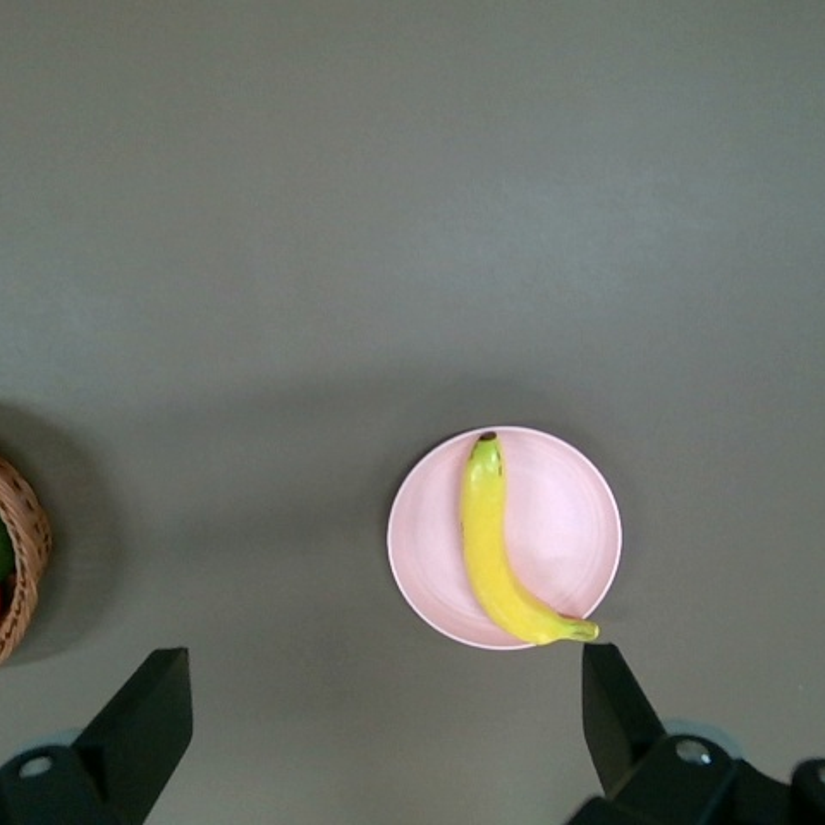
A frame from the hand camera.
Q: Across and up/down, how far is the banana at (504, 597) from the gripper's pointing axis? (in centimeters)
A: Right 7.7 cm / down 13.9 cm.
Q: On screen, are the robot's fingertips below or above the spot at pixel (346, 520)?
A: Below.
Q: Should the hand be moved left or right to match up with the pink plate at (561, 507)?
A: Right.
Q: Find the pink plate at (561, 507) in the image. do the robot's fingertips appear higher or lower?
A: Lower.
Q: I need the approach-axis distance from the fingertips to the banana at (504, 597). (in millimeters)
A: 382 mm.
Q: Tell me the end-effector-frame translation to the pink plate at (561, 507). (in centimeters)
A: Right 12.7 cm / down 6.7 cm / forward 40.2 cm.
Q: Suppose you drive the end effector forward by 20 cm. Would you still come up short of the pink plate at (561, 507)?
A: Yes.
